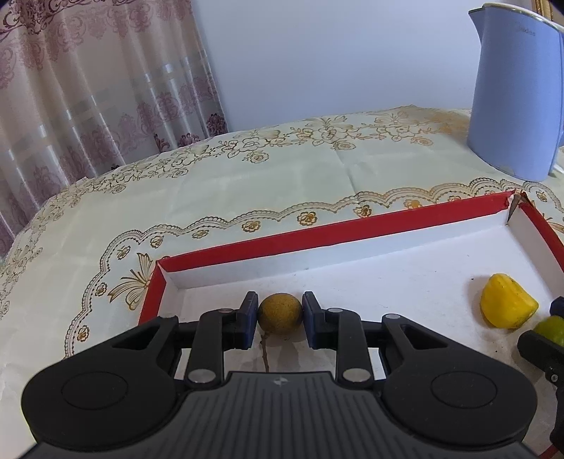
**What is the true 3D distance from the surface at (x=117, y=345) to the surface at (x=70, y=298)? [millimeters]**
Around 233 millimetres

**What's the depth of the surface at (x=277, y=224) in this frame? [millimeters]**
Around 245 millimetres

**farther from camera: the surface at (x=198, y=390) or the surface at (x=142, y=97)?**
The surface at (x=142, y=97)

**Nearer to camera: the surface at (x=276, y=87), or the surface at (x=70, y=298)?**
The surface at (x=70, y=298)

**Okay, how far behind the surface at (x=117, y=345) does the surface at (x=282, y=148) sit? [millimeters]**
Around 286 millimetres

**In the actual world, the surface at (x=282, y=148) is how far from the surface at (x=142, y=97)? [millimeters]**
Around 748 millimetres

